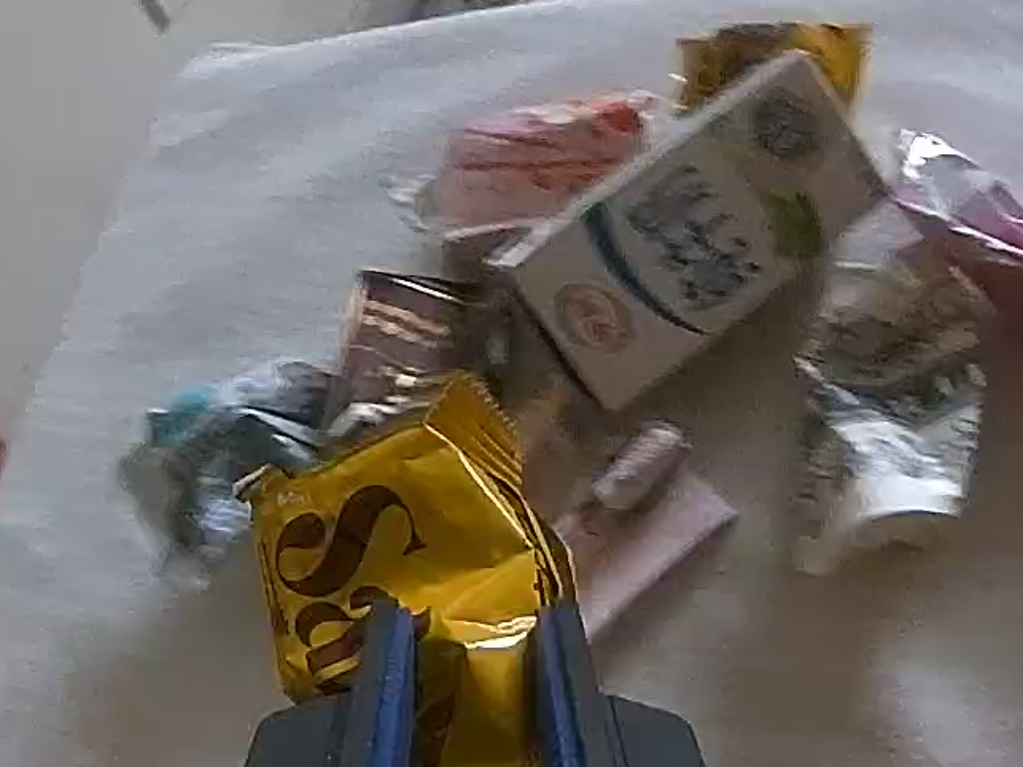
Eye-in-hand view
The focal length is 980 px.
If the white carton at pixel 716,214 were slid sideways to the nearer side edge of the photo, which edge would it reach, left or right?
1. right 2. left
1
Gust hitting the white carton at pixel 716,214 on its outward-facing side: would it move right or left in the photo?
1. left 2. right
1
